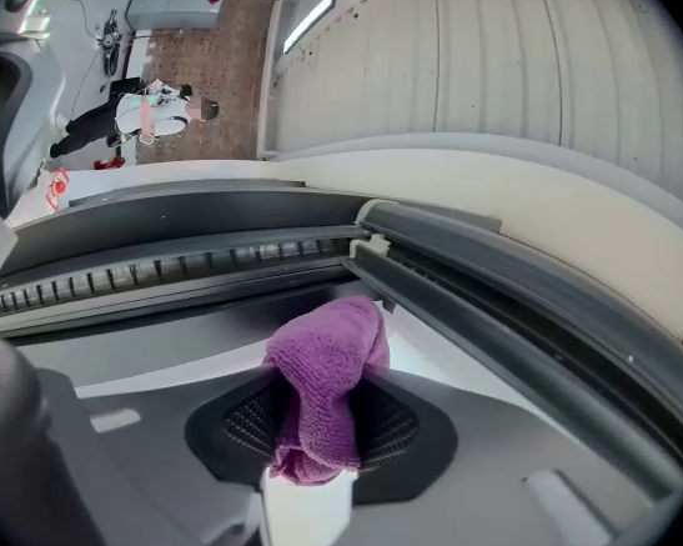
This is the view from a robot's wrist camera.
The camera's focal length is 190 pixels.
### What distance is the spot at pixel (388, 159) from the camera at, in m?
It's 1.003 metres away.

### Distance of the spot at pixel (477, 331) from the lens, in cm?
I'd say 8.1 centimetres.

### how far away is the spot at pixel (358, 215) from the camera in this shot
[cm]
The depth is 17.0 centimetres.

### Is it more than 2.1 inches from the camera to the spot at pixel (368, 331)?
yes

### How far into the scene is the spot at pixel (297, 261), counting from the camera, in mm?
Depth: 121 millimetres.

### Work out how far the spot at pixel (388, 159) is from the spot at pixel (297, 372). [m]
Around 1.205 metres.

